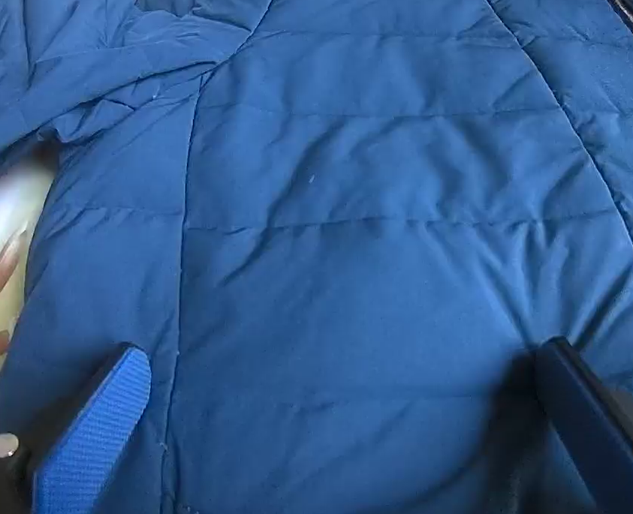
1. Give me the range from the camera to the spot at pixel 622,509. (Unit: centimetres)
About 6.2 cm.
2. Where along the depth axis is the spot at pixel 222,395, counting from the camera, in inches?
The spot at pixel 222,395 sits about 4.2 in away.
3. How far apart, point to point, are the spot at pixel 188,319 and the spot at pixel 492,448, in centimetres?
Straight line: 8.2 cm.
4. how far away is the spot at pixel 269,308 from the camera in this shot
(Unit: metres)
Close to 0.116 m.
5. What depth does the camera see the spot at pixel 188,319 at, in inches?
Depth: 4.6 in.
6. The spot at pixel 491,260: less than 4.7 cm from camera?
Nope.
